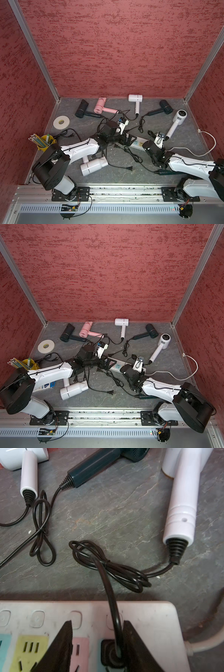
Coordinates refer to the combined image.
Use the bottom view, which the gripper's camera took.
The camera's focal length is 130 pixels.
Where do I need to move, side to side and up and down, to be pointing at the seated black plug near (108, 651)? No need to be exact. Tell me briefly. Correction is 0.01 m to the right and 0.03 m down.
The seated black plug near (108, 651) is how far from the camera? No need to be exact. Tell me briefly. 0.11 m or so.
